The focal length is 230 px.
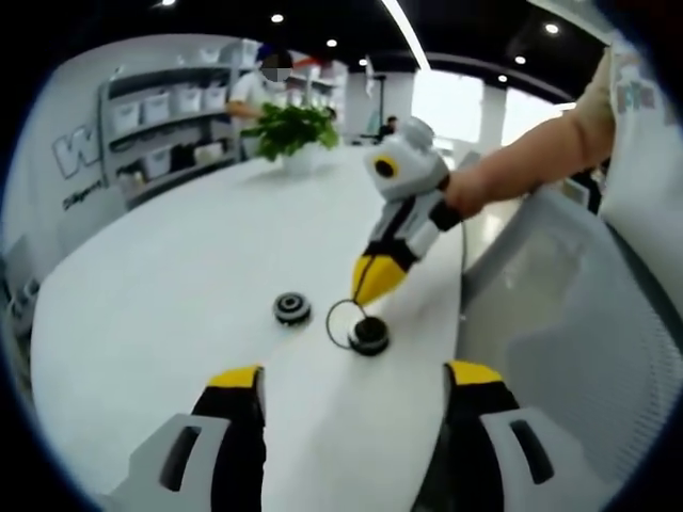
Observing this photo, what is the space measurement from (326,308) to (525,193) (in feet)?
1.027

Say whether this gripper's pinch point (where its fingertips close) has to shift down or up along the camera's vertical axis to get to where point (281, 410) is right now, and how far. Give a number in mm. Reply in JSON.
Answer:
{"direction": "down", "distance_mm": 74}

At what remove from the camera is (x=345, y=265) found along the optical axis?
0.346m

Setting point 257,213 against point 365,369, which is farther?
point 257,213

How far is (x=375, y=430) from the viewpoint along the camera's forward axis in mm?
154

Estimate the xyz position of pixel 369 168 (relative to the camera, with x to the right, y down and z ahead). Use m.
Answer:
(0.022, -0.100, 0.225)

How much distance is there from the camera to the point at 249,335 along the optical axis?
231 mm

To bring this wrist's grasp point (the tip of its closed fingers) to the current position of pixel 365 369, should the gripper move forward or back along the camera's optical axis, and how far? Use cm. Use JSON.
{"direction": "forward", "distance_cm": 9.0}

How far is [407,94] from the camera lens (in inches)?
155.61

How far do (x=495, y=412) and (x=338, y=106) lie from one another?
188.24 inches

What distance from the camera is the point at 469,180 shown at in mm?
222

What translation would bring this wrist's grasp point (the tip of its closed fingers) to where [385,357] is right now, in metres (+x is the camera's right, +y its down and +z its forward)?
(0.034, 0.039, 0.100)

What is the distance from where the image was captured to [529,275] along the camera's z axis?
21.7 centimetres

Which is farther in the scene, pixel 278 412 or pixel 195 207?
pixel 195 207

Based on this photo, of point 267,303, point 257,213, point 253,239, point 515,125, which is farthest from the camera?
point 515,125

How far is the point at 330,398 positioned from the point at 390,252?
0.145m

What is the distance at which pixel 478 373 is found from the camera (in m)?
0.087

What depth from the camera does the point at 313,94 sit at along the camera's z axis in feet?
9.926

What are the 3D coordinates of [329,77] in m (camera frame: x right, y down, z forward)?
(-0.360, -3.352, 3.094)

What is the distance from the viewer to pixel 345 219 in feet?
1.583

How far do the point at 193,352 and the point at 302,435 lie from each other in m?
0.154

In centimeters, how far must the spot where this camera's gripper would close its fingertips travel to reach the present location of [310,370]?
10.7

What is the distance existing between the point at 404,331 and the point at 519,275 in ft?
0.556

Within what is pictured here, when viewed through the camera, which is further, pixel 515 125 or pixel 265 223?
pixel 515 125

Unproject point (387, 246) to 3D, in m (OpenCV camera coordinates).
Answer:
(0.039, -0.015, 0.224)

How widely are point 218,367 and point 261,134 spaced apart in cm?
79.6

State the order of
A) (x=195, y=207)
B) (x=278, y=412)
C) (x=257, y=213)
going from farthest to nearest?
(x=195, y=207) → (x=257, y=213) → (x=278, y=412)
